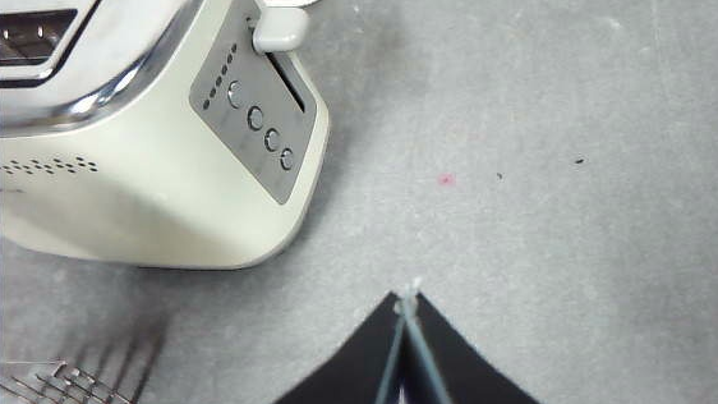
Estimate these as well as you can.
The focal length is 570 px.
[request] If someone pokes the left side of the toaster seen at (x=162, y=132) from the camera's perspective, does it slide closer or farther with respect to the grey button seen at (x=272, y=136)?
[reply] Closer.
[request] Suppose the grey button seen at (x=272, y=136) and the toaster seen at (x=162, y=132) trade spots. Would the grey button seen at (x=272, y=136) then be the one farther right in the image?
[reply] No.
